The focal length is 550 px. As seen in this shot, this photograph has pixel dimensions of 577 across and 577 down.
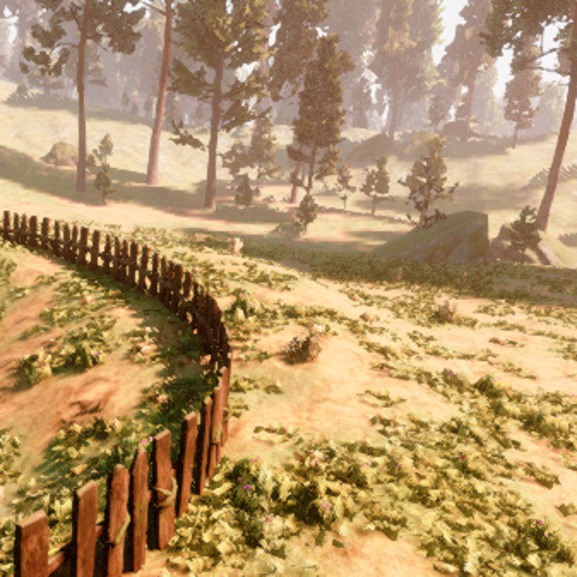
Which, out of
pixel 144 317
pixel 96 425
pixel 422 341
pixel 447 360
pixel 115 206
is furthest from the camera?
pixel 115 206

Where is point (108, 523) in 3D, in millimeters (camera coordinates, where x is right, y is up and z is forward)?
(-1777, -2302, 5189)

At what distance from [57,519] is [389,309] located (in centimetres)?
1519

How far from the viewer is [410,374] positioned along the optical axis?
40.5 feet

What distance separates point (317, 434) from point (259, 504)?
255 centimetres

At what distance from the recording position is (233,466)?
8129 millimetres

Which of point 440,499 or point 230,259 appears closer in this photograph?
point 440,499

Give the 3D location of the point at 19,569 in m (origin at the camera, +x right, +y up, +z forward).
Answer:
(-2.20, -2.30, 4.19)

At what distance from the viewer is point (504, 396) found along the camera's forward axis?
1277 cm

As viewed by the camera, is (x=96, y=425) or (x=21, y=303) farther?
(x=21, y=303)

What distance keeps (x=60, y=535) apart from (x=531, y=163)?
81.4 m

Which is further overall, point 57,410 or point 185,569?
point 57,410

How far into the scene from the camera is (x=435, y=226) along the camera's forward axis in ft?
125

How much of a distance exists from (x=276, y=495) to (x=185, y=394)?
3.40 m

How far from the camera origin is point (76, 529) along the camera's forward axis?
4.72 metres

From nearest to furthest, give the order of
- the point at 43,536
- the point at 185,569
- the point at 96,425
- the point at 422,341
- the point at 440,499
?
the point at 43,536, the point at 185,569, the point at 440,499, the point at 96,425, the point at 422,341

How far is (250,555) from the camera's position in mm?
6194

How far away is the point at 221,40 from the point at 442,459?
151 ft

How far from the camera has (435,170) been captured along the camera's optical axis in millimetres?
55694

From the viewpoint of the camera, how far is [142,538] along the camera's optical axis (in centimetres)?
574

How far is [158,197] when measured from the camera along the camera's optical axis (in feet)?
181

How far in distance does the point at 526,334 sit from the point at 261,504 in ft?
47.1

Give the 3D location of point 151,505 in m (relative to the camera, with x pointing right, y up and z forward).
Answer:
(-1.56, -2.44, 6.01)
